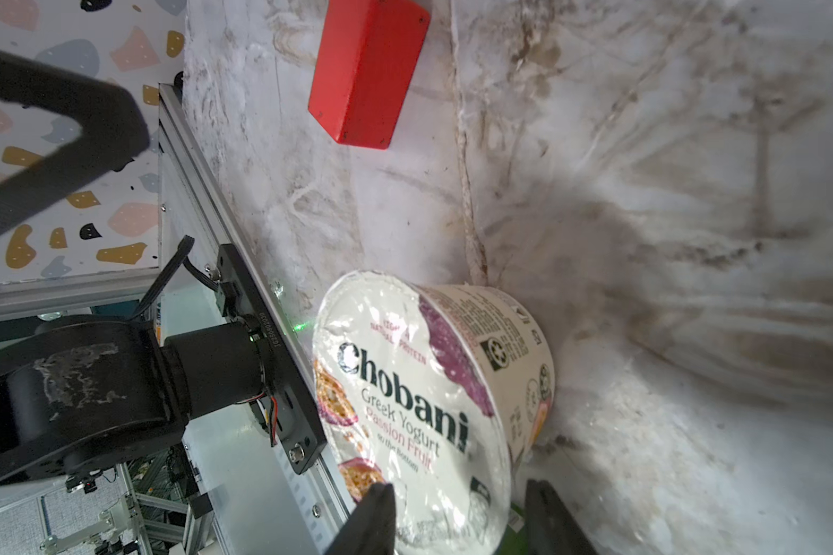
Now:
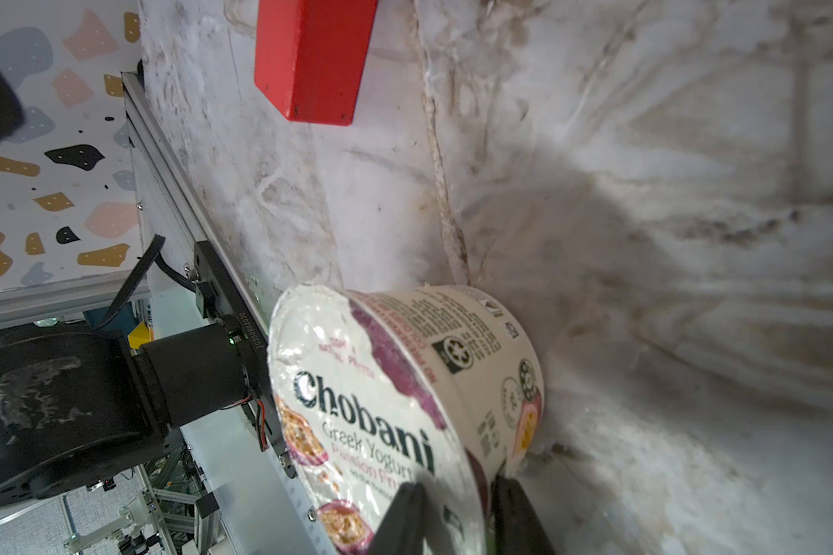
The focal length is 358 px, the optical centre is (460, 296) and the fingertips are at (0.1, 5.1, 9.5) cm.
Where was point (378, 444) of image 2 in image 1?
[411, 418]
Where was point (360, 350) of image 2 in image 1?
[415, 337]
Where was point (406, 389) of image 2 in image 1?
[458, 377]
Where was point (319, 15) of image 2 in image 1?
[373, 57]
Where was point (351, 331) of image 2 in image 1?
[410, 320]
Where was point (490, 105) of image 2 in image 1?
[515, 142]
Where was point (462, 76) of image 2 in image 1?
[492, 116]
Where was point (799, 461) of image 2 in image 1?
[764, 447]
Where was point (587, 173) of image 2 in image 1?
[595, 203]
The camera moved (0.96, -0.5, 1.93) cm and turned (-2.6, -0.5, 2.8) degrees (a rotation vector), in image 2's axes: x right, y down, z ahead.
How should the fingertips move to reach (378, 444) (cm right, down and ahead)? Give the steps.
Same point in image 1: (411, 418)
Lens distortion: small
Corrected for the turn = (411, 418) rotated by (2.6, 0.5, -2.8) degrees = (420, 402)
Disparity in x = 420 − 378 = 42 px
Pixels from centre = 420 − 460 = -40 px
Depth = (focal length × move right − pixels from centre × move ahead) / disparity = (358 × 0.96 − (-40) × 1.93) / 42 = (343.68 − (-77.2)) / 42 = 420.88 / 42 = 10.0 cm
Right of the camera ≈ -2.3 cm
Down from the camera ≈ 3.9 cm
From the fingertips = (right, down, depth) − fingertips = (-2.3, 3.9, 10.0) − (0.1, 5.1, 9.5) = (-2.4, -1.2, 0.5) cm
If I closed now, would that point be between the fingertips? maybe
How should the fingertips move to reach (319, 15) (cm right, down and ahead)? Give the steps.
Same point in image 1: (373, 57)
Lens distortion: small
Corrected for the turn = (373, 57) rotated by (2.6, 0.5, -2.8) degrees = (361, 38)
Disparity in x = 361 − 319 = 42 px
Pixels from centre = 361 − 460 = -99 px
Depth = (focal length × move right − pixels from centre × move ahead) / disparity = (358 × 0.96 − (-99) × 1.93) / 42 = (343.68 − (-191.07)) / 42 = 534.75 / 42 = 12.7 cm
Right of the camera ≈ -5.0 cm
Down from the camera ≈ -9.3 cm
From the fingertips = (right, down, depth) − fingertips = (-5.0, -9.3, 12.7) − (0.1, 5.1, 9.5) = (-5.1, -14.4, 3.2) cm
If I closed now, would that point be between the fingertips? no
